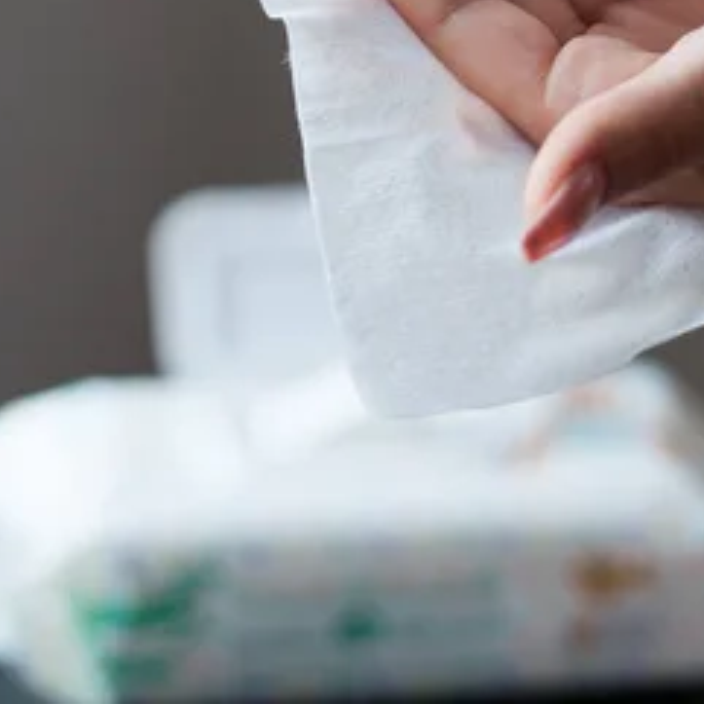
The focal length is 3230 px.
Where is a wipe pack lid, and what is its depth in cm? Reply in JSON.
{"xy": [240, 287], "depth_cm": 99.0}
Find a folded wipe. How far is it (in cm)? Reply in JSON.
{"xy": [474, 165], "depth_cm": 57.0}
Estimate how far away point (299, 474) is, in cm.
83.9
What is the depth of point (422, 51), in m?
0.58
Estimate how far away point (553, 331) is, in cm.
56.1
